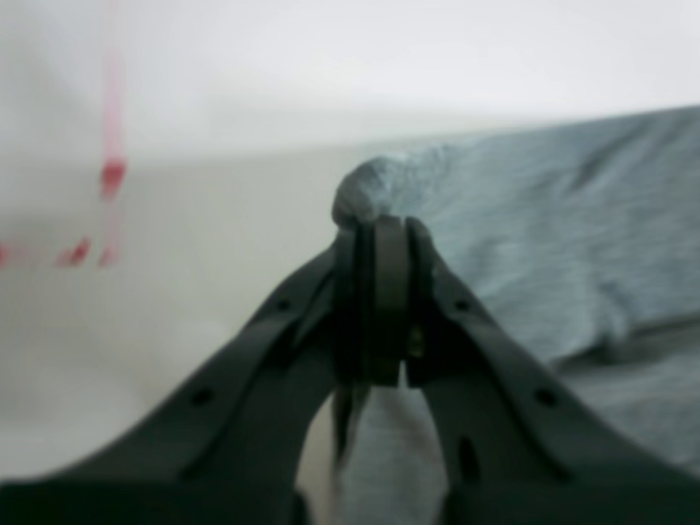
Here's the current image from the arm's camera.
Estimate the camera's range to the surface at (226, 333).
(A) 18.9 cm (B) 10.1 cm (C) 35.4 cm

A

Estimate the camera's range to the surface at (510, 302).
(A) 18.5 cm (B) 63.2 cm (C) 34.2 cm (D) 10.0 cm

A

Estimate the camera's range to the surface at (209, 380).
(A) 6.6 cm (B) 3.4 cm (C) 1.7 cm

A

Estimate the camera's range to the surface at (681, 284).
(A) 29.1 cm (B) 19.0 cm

B

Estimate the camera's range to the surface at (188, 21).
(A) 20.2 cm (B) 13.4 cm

A

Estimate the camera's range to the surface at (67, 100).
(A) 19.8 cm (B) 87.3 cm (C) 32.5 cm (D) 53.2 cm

A

